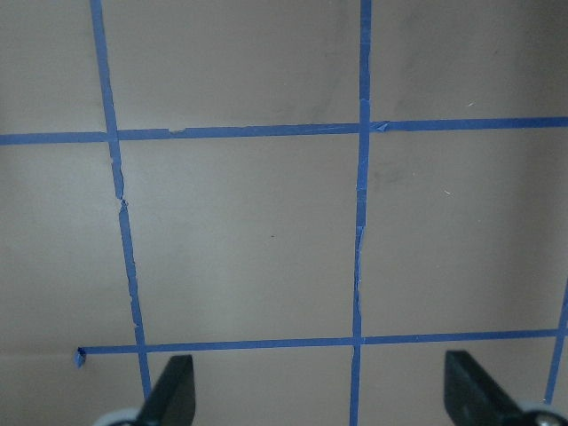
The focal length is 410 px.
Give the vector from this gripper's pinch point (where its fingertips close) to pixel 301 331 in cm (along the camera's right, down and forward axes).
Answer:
(0.5, 7.3, 29.9)

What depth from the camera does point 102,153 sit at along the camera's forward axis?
0.399 meters

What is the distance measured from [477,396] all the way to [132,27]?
0.384 meters

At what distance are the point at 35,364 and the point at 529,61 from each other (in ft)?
1.983

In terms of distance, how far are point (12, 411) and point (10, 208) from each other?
0.830 feet

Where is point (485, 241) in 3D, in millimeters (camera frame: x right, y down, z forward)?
(211, 29, 435)

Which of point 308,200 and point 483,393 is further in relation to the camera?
point 308,200

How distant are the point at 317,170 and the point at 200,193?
0.119 m

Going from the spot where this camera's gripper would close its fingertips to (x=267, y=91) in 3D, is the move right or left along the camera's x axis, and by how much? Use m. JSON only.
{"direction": "left", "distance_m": 0.029}

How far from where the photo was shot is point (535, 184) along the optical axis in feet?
1.372

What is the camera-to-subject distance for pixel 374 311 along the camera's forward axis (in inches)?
17.91

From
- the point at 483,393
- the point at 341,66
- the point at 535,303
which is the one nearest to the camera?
the point at 483,393

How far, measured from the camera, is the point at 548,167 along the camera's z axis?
1.356ft

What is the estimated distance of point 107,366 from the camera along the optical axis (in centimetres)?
46.6

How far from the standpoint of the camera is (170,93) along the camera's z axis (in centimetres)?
38.5

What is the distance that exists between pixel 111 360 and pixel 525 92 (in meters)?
0.515

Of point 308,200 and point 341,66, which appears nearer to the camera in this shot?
point 341,66

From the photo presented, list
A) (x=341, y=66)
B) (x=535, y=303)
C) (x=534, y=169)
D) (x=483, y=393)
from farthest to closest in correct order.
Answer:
(x=535, y=303) → (x=534, y=169) → (x=341, y=66) → (x=483, y=393)

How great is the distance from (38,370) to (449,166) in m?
0.501

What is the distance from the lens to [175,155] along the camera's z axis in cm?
40.1

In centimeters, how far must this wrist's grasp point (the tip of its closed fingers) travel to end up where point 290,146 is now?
27.1

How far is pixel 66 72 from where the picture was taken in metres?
0.377

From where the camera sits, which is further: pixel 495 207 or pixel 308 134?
pixel 495 207

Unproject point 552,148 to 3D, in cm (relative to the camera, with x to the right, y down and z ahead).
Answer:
(26.5, -6.5, 40.8)

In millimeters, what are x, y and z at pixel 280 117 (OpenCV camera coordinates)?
(-4, -92, 394)

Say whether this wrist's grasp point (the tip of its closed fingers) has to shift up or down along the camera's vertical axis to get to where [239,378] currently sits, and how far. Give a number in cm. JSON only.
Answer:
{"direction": "down", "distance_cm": 13.2}

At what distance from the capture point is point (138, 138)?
0.396 meters
